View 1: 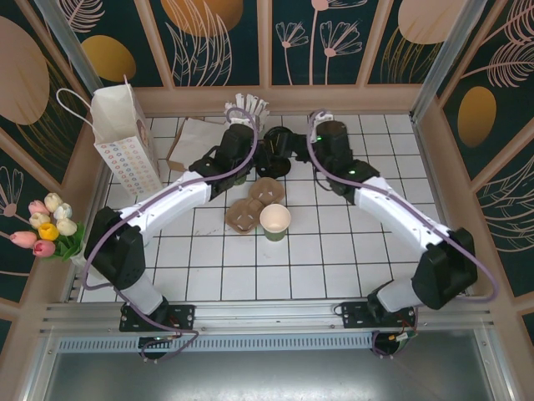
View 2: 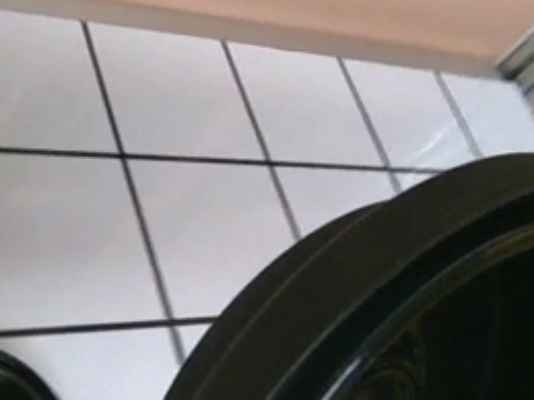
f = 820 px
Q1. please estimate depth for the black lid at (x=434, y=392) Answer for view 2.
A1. Depth: 12.2 centimeters.

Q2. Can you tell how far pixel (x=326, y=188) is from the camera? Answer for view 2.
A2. Around 51.8 centimeters.

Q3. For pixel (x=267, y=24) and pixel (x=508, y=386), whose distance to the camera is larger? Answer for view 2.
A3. I'd go with pixel (x=267, y=24).

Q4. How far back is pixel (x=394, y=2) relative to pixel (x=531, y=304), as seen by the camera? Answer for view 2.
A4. That's about 52.3 centimeters.

